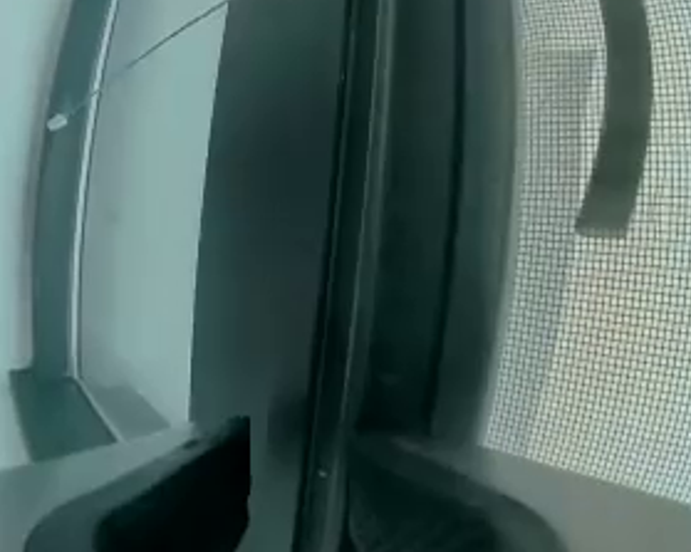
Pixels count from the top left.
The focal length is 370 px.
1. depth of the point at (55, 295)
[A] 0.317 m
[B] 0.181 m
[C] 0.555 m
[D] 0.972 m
C
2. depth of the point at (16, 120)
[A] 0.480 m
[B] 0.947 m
A
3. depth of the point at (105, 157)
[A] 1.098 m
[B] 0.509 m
B
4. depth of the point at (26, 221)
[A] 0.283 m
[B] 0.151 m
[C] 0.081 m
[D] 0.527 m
D
